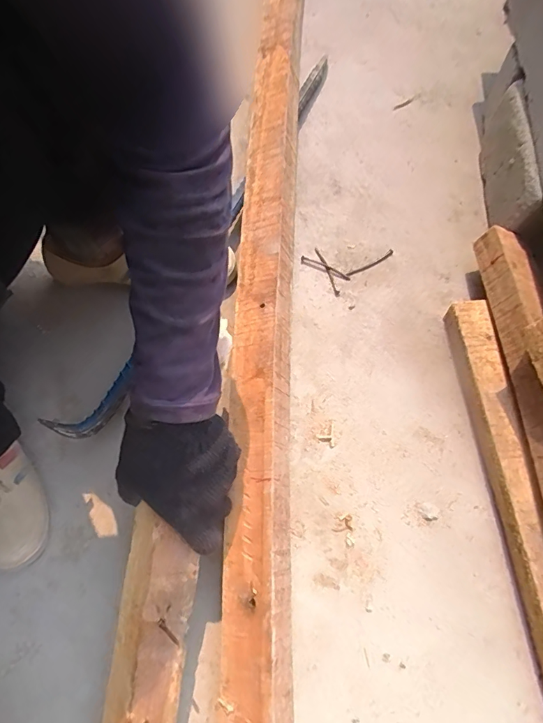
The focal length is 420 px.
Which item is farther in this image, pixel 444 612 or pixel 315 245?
pixel 315 245

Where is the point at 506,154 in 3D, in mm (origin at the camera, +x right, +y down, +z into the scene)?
(323, -283, 606)

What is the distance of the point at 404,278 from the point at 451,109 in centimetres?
38.5

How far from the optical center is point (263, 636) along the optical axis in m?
0.353

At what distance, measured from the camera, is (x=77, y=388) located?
0.517m

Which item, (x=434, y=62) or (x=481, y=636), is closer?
(x=481, y=636)

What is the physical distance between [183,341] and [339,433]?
269 millimetres

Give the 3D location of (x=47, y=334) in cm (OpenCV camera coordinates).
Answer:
(-29.5, -3.4, 55.1)

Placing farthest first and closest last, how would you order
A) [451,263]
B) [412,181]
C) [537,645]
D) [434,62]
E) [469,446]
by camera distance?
[434,62]
[412,181]
[451,263]
[469,446]
[537,645]

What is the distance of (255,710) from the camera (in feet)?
1.106

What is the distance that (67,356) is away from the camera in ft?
1.764

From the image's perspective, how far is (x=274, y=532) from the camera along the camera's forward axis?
0.383m

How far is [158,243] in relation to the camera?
0.272 m

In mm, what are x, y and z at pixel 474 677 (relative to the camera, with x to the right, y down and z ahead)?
(200, 313, 399)

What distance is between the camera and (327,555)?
443 mm

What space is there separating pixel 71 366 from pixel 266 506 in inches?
12.42

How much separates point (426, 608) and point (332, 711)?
13.7 cm

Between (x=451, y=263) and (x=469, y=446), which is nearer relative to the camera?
(x=469, y=446)

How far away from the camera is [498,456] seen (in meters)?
0.453

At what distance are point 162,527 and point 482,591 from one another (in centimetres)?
34.0

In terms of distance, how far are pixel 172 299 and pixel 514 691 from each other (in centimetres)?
48.8

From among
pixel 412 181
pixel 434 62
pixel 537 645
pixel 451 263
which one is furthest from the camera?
pixel 434 62

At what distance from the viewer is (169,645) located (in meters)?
0.345
